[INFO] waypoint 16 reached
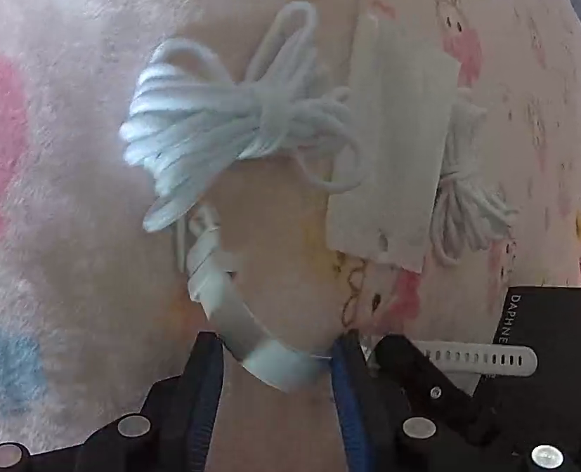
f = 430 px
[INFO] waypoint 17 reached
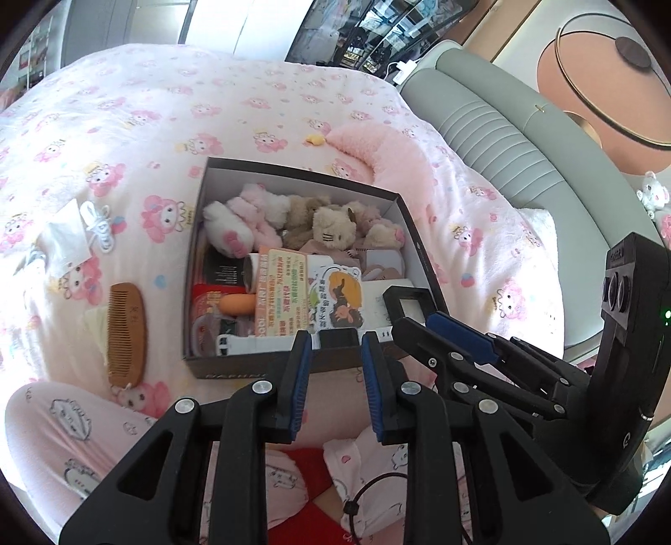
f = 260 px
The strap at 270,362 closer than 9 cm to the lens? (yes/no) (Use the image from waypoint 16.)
No.

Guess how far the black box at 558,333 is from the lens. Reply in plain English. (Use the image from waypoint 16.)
I'd estimate 28.3 cm.

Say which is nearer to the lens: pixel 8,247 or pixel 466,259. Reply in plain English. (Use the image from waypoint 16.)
Pixel 8,247, I think.

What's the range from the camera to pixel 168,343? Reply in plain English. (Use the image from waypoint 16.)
It's about 11.6 cm away.

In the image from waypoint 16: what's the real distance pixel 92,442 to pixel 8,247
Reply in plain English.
About 4.9 cm, straight-line.

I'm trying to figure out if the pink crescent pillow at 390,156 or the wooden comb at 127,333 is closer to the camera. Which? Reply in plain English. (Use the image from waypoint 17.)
The wooden comb, by the look of it.

